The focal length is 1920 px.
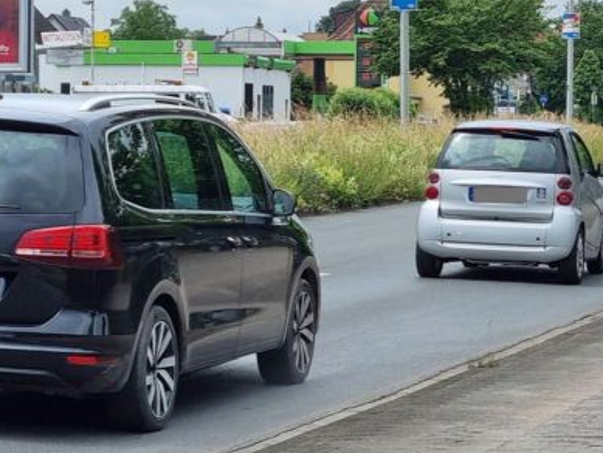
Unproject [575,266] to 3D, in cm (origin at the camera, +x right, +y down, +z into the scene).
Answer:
(268, 39, 1886)

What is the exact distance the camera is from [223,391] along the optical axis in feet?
36.4

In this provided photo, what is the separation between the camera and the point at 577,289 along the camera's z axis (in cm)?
1846

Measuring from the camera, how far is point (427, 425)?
30.1 feet

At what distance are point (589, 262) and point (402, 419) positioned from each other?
1101 cm

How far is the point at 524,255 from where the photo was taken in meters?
18.7

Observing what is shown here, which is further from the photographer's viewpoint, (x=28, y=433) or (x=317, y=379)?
(x=317, y=379)

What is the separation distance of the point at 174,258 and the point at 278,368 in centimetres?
201

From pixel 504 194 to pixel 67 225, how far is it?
1043 cm

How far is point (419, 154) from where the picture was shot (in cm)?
3767

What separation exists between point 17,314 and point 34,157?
0.75 meters

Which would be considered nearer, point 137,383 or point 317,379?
point 137,383

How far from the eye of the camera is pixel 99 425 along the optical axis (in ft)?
31.4

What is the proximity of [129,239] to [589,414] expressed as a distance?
7.83 feet

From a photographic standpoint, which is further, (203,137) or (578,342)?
(578,342)

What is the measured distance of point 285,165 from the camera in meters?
31.6

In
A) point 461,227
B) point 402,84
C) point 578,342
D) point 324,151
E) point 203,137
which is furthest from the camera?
point 402,84

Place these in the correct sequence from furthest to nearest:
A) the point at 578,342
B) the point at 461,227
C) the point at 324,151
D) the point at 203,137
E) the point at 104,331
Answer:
the point at 324,151
the point at 461,227
the point at 578,342
the point at 203,137
the point at 104,331

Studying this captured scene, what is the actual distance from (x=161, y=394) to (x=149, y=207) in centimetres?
93

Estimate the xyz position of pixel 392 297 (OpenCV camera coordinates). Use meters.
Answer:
(0.82, 0.64, 17.33)

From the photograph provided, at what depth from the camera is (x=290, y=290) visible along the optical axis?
11178 mm

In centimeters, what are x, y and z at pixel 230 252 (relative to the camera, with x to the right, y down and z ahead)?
(-38, 14, 1020)

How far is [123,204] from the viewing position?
907 centimetres
